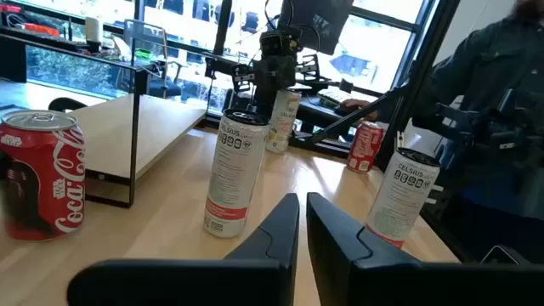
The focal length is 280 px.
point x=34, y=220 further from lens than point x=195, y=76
no

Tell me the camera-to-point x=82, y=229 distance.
about 30.3 cm

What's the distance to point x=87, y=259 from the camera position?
about 26.9 cm

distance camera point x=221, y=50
about 126.5 cm

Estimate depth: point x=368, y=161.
about 67.9 cm

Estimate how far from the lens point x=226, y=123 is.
about 28.1 cm

